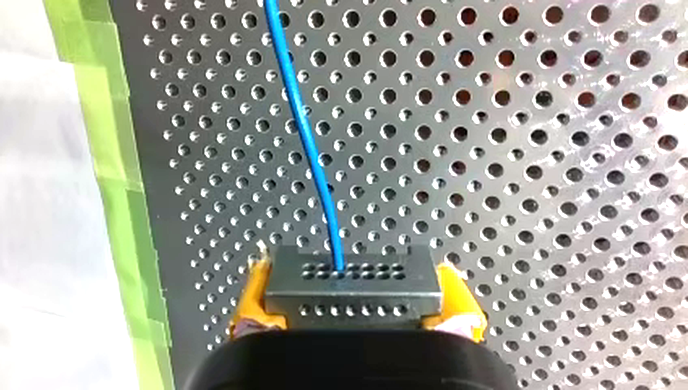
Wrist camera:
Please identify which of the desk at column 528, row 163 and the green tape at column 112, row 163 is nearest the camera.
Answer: The desk.
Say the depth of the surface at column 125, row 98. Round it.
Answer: 33 cm.
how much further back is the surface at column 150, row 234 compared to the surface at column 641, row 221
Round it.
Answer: 11 cm.
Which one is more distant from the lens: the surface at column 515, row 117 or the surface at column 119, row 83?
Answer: The surface at column 119, row 83.
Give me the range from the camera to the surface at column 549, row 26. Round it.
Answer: 24 cm.
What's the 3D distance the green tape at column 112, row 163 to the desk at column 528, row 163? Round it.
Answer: 28 cm.
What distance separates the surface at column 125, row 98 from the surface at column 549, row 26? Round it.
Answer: 26 cm.
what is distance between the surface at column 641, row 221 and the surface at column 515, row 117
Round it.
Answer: 9 cm.
